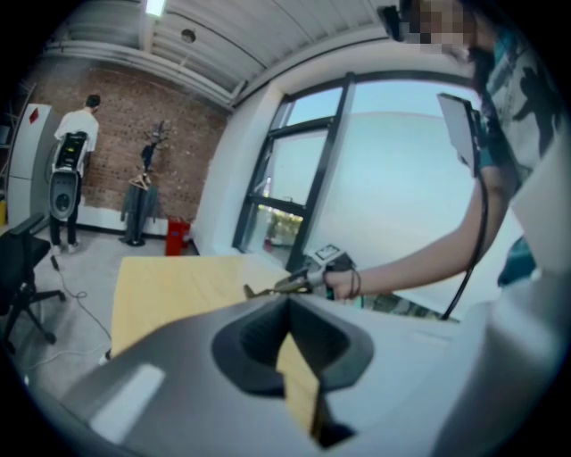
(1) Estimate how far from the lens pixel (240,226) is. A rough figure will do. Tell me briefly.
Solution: Close to 1.7 meters.
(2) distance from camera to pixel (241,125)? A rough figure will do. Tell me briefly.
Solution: 1.6 meters or so.
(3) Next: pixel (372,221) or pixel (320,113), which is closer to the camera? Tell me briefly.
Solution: That would be pixel (372,221).
